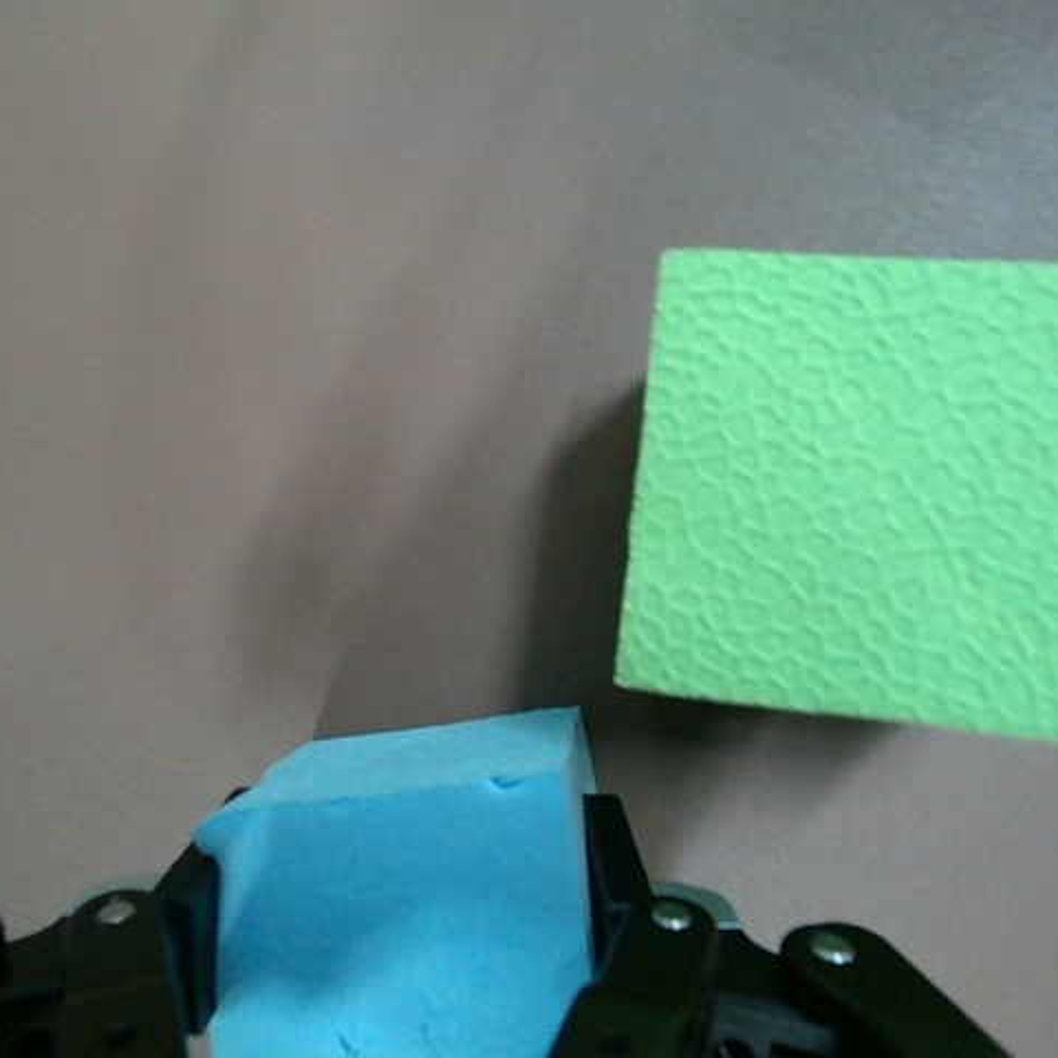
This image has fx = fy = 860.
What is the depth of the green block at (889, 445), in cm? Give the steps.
Physical span ≈ 6.0 cm
Endpoints: (862, 717), (908, 261)
Span in the image = √((908 - 862)² + (717 - 261)²) = 458 px
Depth = focal length · physical span / span in the image = 860 · 6.0 / 458 = 11.3 cm
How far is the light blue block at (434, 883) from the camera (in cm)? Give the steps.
Physical span ≈ 5.1 cm
Endpoints: (223, 883), (585, 883)
Span in the image = 585 - 223 = 362 px
Depth = focal length · physical span / span in the image = 860 · 5.1 / 362 = 12.1 cm
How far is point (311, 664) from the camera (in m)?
0.18
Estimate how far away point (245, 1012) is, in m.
0.12
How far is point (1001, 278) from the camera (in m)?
0.11
